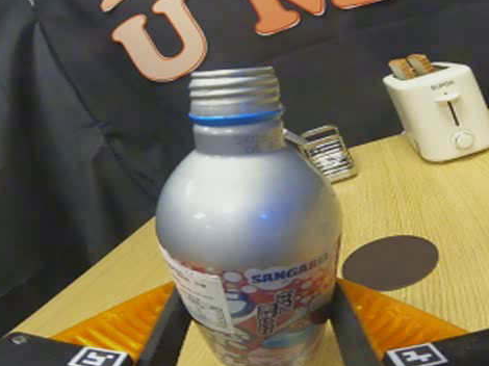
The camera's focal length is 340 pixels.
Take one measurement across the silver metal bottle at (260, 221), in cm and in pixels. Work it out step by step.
Actual size ≈ 6.1 cm
Edges: (156, 221), (340, 221)
Size in the image = 340 - 156 = 184 px
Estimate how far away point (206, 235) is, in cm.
9.8
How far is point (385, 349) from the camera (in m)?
0.082
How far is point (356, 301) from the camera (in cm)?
11.8
